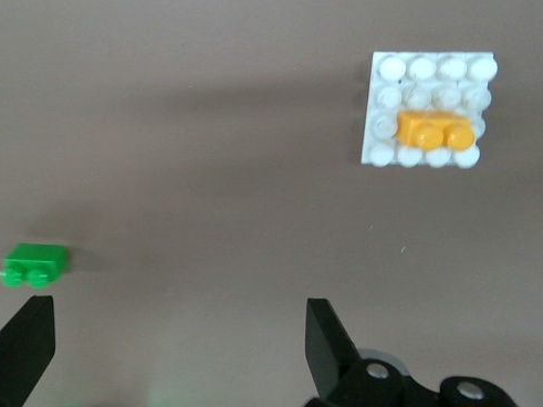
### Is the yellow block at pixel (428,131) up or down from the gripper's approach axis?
up

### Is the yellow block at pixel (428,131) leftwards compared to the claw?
no

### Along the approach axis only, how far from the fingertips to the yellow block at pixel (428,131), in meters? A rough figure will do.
0.27

